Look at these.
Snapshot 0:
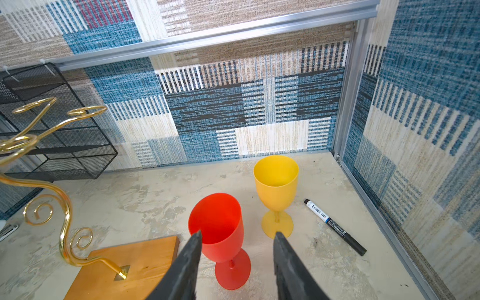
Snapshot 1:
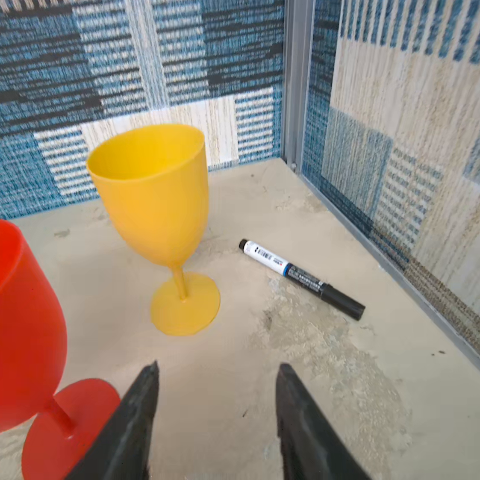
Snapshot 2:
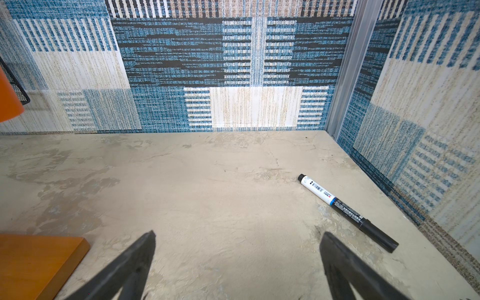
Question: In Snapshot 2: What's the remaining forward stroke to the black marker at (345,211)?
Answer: Close to 11.7 cm.

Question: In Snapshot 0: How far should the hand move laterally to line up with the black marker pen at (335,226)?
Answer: Estimate: 21.7 cm right.

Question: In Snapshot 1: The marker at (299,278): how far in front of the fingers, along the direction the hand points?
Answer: 18.0 cm more.

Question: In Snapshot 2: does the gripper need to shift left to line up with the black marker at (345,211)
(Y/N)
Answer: N

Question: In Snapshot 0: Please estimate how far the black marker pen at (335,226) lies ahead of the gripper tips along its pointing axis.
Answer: It's 19.4 cm.

